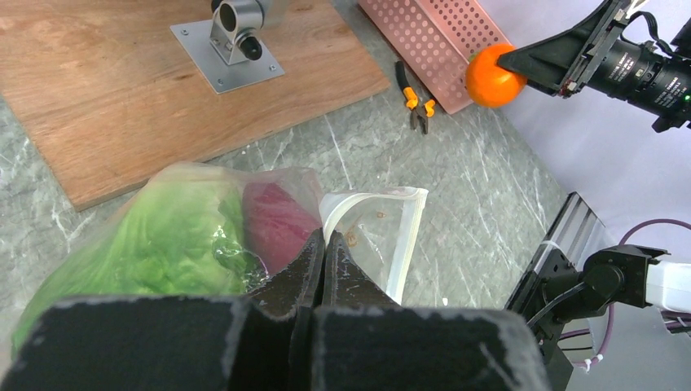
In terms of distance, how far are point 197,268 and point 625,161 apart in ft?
2.415

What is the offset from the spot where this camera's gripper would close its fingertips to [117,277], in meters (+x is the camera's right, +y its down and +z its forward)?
(-0.155, 0.039, 0.098)

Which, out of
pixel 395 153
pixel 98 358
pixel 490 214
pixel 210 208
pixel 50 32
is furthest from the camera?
pixel 490 214

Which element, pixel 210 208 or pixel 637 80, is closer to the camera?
pixel 210 208

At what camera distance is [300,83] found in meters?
0.460

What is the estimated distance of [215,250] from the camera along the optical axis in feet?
0.793

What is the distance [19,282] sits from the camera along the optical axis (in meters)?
0.261

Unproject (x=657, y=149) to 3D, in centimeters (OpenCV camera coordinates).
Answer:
(53.5, -8.3, 59.5)

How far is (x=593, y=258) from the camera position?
0.453 meters

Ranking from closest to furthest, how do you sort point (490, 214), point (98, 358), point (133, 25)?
1. point (98, 358)
2. point (133, 25)
3. point (490, 214)

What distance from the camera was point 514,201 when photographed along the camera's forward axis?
1.971ft

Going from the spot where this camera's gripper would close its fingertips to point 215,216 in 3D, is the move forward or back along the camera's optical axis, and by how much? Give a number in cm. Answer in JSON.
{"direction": "forward", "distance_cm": 9.5}

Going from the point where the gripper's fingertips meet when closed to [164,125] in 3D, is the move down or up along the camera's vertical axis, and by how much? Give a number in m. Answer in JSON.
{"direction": "up", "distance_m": 0.090}

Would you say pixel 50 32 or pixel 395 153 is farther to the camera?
pixel 395 153

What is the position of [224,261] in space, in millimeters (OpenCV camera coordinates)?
(-83, 44, 242)

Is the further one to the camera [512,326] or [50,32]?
[50,32]

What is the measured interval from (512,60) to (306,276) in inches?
17.28

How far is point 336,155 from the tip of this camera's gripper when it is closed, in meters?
0.315

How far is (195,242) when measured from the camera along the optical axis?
24.2 cm

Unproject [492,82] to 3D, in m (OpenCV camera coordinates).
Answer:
(0.187, -0.145, 0.442)

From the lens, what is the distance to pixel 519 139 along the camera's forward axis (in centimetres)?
69.5

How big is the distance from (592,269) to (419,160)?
0.878 ft

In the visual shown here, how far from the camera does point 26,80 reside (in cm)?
30.8

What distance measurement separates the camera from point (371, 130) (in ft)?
1.658

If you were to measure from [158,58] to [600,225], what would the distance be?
81.8 centimetres

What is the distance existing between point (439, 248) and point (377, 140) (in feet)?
0.569

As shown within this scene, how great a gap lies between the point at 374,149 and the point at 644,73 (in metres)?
0.318
